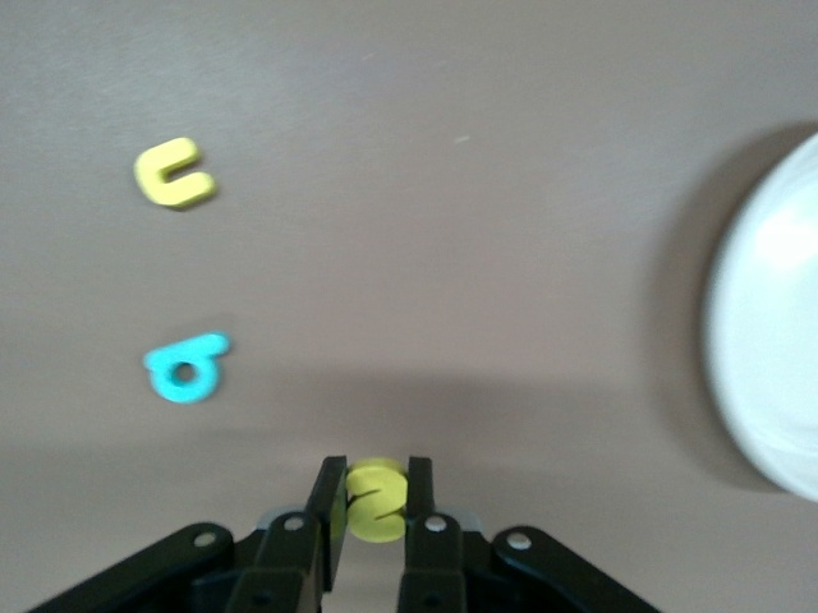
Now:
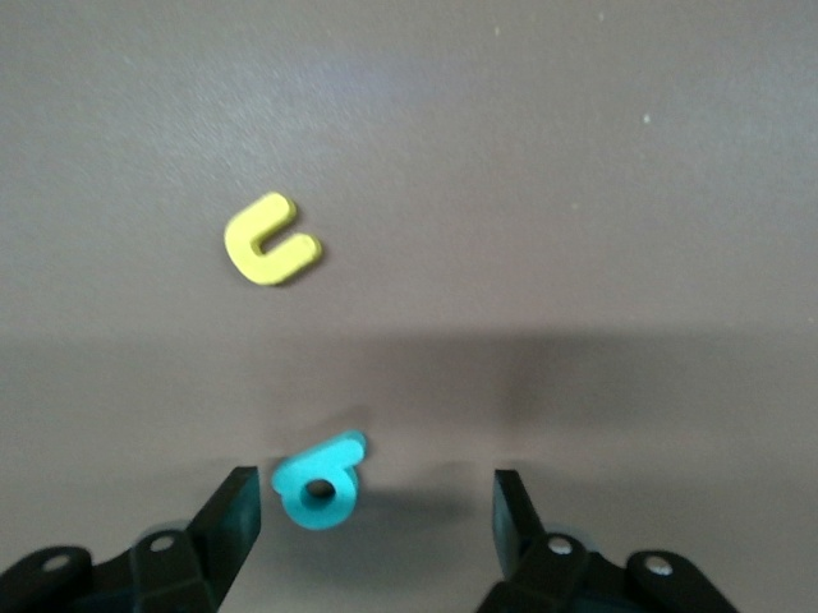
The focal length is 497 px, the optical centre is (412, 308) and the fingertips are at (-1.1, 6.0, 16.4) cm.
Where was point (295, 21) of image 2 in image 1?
[219, 13]
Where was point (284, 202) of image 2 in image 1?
[190, 146]
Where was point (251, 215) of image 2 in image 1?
[161, 150]
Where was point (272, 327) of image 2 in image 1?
[165, 241]
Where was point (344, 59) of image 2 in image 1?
[253, 50]
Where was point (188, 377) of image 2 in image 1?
[86, 270]
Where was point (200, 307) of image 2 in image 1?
[106, 215]
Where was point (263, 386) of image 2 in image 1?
[150, 286]
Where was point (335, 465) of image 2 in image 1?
[199, 353]
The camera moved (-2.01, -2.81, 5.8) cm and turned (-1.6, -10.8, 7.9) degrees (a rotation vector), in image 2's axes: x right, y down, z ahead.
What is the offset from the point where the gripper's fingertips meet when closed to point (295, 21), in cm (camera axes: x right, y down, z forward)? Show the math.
Match in image 1: (219, 13)
Lens distortion: small, but the parallax is too slight for a reliable depth
Estimated depth ≈ 14.9 cm
Right of the camera = (x − centre x) × depth ÷ focal length = (295 − 412) × 14.9 ÷ 497 = -3.5 cm
Down from the camera = (y − centre y) × depth ÷ focal length = (21 − 308) × 14.9 ÷ 497 = -8.6 cm
From the fingertips = (right, down, depth) − fingertips = (-3.5, -8.6, 14.9) − (-1.1, 6.0, 16.4) = (-2.4, -14.6, -1.5) cm
Is that point where the fingertips would close? no
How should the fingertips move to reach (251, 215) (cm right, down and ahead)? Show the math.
Match in image 1: (161, 150)
Lens distortion: small
Without the rotation = (161, 150) rotated by (1.6, 10.8, -7.9) degrees = (249, 175)
Parallax in y = 175 − 215 = -40 px
Pixels from centre = 175 − 308 = -133 px
Depth = (focal length × move down − pixels from centre × move ahead) ÷ parallax = (497 × (-2.81) − (-133) × 5.8) ÷ (-40) = (-1396.57 − (-771.4)) ÷ (-40) = -625.17 ÷ (-40) = 15.6 cm
Right of the camera = (x − centre x) × depth ÷ focal length = (251 − 412) × 15.6 ÷ 497 = -5.1 cm
Down from the camera = (y − centre y) × depth ÷ focal length = (215 − 308) × 15.6 ÷ 497 = -2.9 cm
From the fingertips = (right, down, depth) − fingertips = (-5.1, -2.9, 15.6) − (-1.1, 6.0, 16.4) = (-4.0, -8.9, -0.8) cm
Is that point where the fingertips would close? no
